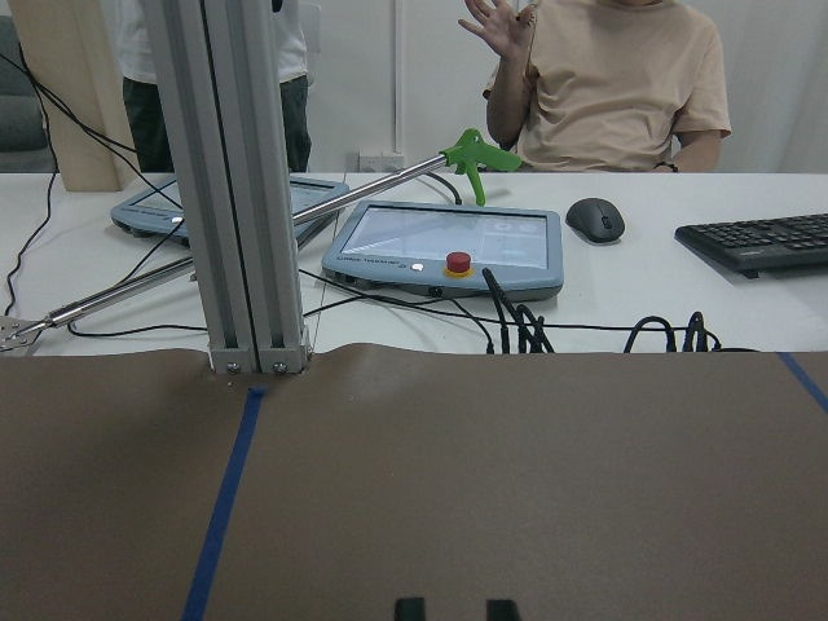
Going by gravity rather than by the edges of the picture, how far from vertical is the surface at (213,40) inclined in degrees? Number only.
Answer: 6
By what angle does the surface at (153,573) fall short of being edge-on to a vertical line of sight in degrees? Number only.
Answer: 90
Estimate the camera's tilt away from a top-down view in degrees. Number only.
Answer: 56
